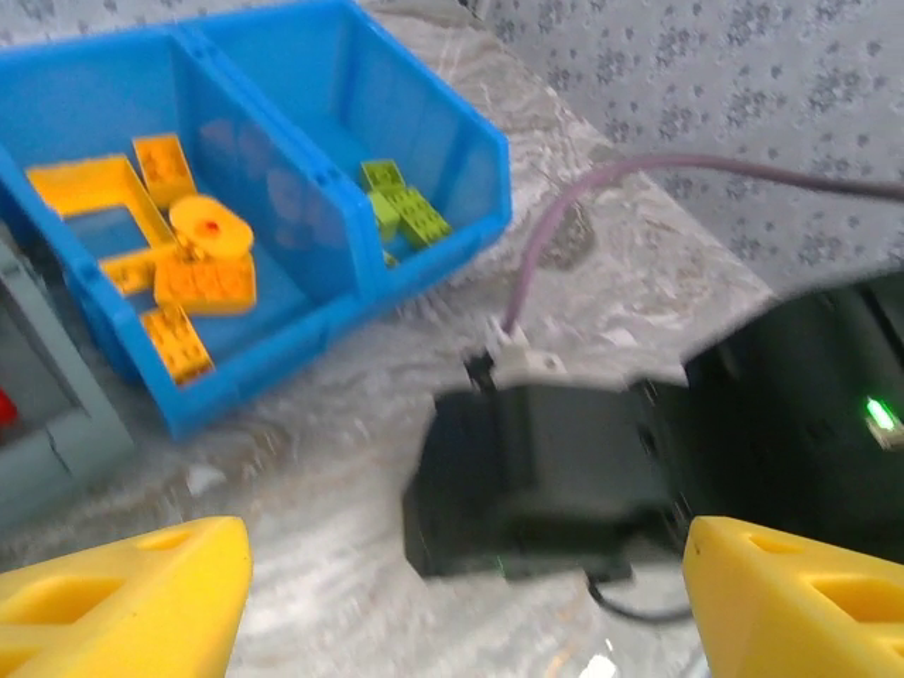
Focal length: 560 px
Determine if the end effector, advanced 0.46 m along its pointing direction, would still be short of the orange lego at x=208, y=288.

no

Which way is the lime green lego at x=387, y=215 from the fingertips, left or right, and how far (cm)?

6.4 cm left

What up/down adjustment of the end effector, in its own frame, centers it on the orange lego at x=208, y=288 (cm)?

6.2 cm down

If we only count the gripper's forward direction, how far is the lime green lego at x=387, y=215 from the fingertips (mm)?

387 mm

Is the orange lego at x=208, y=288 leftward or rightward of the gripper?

left

